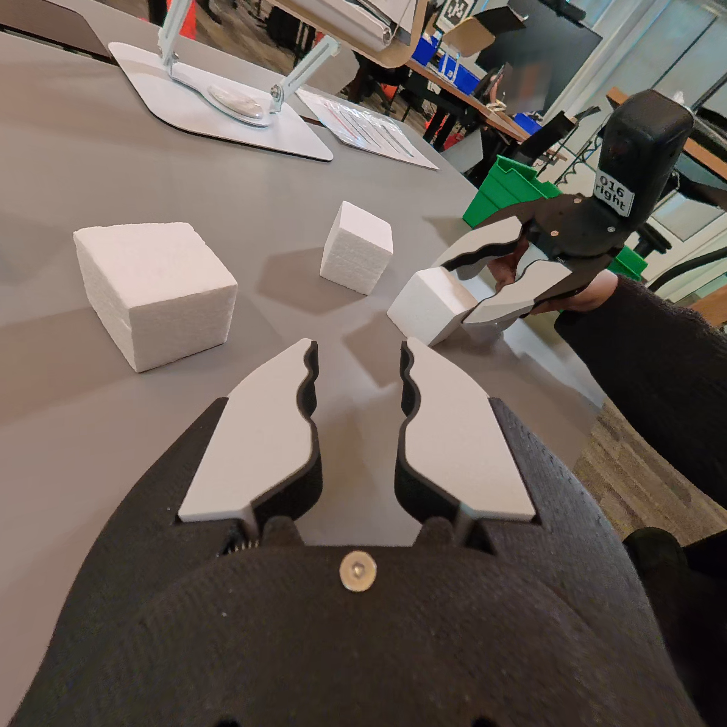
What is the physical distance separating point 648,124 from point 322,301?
23.8 centimetres

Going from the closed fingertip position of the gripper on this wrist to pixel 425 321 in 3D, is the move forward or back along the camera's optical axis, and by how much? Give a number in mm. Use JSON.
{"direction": "forward", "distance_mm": 111}

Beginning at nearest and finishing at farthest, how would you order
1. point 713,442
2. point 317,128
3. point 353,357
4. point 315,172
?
point 353,357 < point 713,442 < point 315,172 < point 317,128

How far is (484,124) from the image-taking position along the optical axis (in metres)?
2.80

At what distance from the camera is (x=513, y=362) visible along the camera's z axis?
13.18 inches

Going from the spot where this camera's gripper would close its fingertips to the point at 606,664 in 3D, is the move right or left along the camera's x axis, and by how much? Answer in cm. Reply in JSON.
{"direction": "right", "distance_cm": 3.4}

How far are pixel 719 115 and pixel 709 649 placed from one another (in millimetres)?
1879

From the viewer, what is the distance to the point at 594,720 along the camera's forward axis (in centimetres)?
3.7

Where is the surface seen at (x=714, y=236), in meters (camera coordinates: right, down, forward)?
(5.329, -1.930, 4.634)

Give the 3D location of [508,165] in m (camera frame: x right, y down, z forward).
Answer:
(0.247, -0.336, 0.519)

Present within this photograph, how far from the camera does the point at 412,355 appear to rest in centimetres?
11.3

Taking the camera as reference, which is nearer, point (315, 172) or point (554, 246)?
point (554, 246)

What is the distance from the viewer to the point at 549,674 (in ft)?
0.13

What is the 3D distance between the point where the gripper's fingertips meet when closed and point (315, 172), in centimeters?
34.4

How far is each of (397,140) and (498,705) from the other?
814 mm

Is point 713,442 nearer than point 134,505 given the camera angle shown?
No

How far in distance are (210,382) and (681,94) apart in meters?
2.93

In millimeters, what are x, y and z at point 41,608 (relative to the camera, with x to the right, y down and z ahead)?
(-106, 80, 100)

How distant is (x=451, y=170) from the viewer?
736 mm

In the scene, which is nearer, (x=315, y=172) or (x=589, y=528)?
(x=589, y=528)

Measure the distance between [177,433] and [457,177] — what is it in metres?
0.82

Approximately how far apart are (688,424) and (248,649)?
1.366 feet

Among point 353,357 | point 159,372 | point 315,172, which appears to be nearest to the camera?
point 159,372

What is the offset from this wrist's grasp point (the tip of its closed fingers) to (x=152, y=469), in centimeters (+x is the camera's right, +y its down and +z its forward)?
(-4.8, 3.4, -7.3)

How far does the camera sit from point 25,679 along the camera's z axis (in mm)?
91

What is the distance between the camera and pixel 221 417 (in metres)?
0.09

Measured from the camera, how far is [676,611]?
232mm
